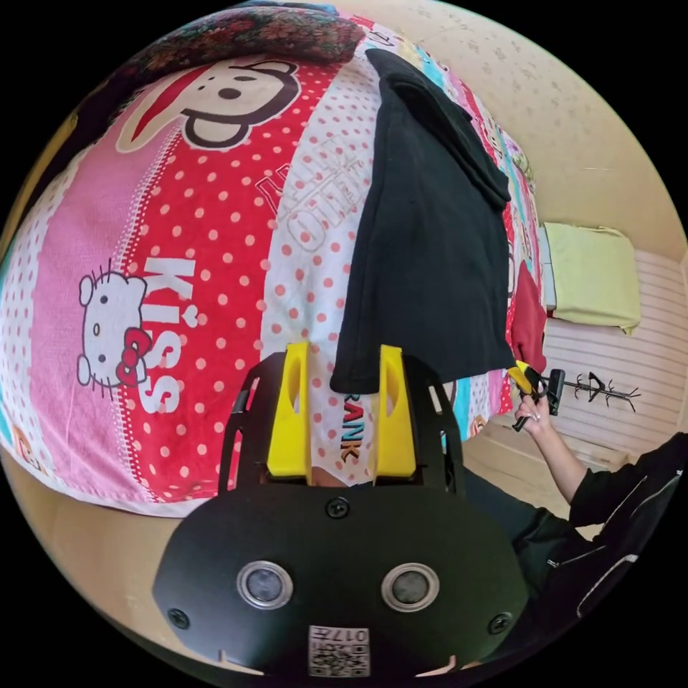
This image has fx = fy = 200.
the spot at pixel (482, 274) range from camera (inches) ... 13
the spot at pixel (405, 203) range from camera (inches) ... 8
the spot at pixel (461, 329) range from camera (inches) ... 11
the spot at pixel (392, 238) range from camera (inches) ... 8
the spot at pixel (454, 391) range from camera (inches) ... 11
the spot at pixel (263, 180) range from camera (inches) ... 5
